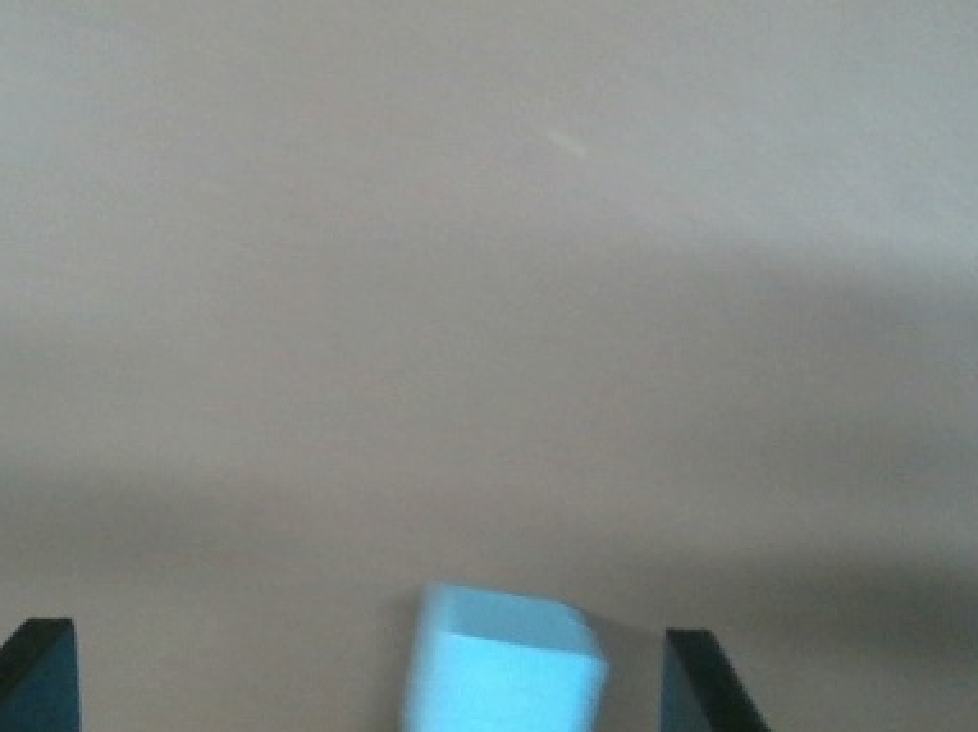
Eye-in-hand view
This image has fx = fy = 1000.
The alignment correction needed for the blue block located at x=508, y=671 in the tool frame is 3.8 cm right and 9.0 cm down.
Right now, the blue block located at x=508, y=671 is 22.1 cm from the gripper tips.
